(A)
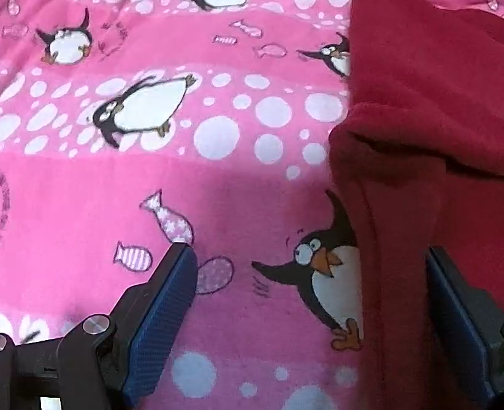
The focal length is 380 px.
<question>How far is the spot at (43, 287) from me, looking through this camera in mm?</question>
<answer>120 millimetres</answer>
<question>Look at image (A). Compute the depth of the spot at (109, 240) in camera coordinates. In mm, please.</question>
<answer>129 millimetres</answer>
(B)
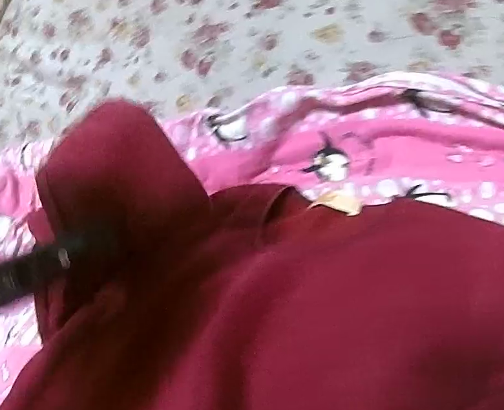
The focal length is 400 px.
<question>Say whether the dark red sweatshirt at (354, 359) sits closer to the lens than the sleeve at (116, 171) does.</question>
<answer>yes</answer>
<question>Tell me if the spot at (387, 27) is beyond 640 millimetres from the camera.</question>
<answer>no</answer>
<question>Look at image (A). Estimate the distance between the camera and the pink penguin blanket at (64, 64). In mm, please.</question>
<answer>204 millimetres</answer>
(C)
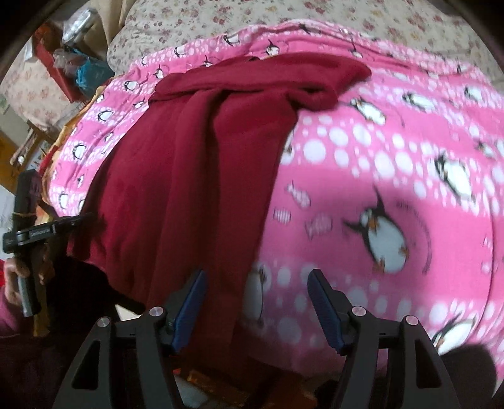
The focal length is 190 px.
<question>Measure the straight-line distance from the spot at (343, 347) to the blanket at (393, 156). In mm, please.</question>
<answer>148 millimetres</answer>
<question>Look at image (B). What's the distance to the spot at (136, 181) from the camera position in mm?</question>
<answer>215 millimetres</answer>
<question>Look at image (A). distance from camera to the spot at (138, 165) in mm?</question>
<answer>146 millimetres</answer>
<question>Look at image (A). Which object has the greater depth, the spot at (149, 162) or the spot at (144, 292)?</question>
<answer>the spot at (149, 162)</answer>
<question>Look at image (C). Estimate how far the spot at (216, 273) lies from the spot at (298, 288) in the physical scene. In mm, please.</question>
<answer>58 millimetres</answer>
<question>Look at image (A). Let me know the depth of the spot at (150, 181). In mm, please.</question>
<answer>141 millimetres</answer>
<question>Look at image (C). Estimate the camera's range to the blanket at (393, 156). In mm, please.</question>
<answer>125 millimetres</answer>
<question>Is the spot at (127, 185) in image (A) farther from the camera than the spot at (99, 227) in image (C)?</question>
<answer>no</answer>
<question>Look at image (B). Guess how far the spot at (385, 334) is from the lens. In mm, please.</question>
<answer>186 millimetres</answer>
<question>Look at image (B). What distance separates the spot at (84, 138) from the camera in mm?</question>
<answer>212 millimetres</answer>
